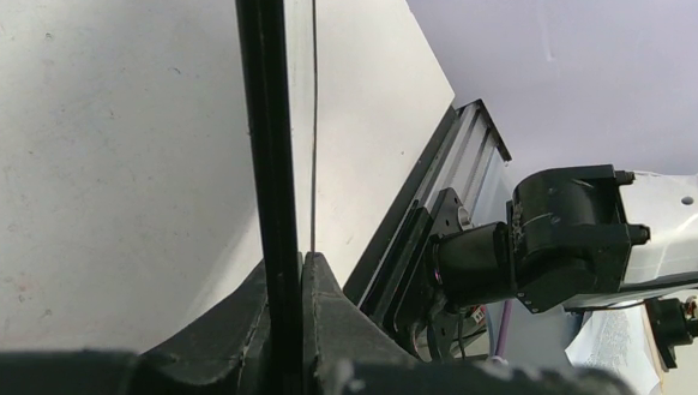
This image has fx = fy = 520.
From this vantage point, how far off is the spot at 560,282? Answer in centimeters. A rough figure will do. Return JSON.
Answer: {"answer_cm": 36}
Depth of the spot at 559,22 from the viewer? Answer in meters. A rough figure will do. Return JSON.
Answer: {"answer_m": 0.59}
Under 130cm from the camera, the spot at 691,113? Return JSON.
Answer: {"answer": true}
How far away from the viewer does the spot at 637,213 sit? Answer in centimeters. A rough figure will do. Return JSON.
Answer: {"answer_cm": 35}
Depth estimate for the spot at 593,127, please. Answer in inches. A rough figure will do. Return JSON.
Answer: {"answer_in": 25}
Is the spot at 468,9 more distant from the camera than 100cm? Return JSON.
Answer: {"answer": false}
